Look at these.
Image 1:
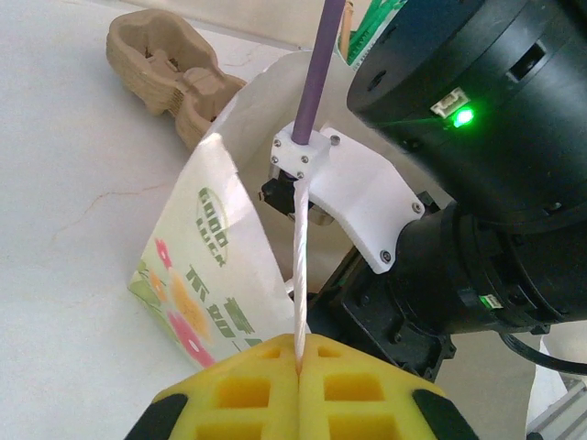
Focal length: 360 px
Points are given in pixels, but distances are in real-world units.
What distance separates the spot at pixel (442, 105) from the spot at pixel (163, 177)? 390 mm
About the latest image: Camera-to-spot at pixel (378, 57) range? 105 mm
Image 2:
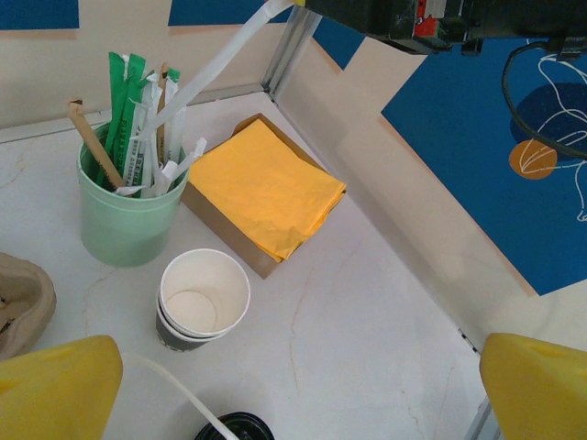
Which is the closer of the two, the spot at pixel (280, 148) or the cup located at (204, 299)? The cup located at (204, 299)
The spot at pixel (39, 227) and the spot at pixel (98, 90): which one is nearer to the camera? The spot at pixel (39, 227)
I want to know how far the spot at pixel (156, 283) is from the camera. 462 mm
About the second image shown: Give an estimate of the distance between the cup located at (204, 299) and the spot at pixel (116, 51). 378 mm
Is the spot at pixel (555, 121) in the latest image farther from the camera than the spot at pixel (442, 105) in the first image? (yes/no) Yes
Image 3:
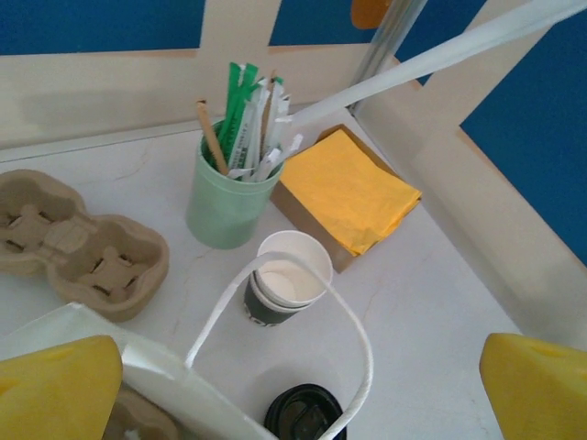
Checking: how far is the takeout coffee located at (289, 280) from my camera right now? 479 mm
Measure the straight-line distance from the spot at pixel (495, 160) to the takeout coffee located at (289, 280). 449 mm
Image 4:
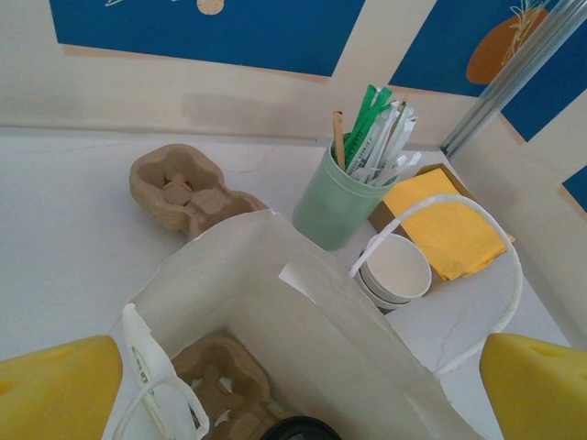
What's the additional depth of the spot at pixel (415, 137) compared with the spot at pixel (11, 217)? 406 mm
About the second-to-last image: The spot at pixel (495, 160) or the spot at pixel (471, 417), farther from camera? The spot at pixel (495, 160)
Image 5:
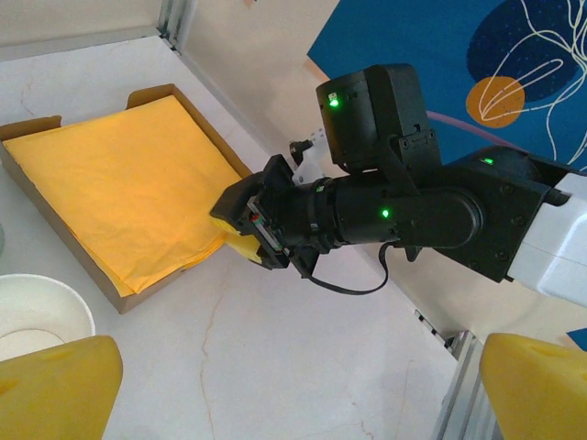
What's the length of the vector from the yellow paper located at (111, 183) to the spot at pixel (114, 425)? 232 mm
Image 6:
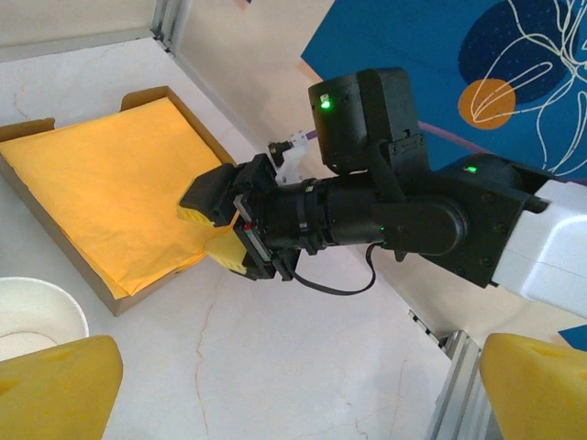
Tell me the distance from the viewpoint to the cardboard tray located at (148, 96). 456 mm
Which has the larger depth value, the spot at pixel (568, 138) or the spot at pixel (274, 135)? The spot at pixel (274, 135)
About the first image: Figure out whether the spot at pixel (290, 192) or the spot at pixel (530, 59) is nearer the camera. The spot at pixel (530, 59)
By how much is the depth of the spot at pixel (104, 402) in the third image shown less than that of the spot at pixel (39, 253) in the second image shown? 333 mm
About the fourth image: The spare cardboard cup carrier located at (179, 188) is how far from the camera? 509 mm
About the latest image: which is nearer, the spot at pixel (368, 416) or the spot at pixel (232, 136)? The spot at pixel (368, 416)
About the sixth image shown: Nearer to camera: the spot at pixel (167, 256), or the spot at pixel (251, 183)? The spot at pixel (251, 183)
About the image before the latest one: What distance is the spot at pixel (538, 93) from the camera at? 390 mm
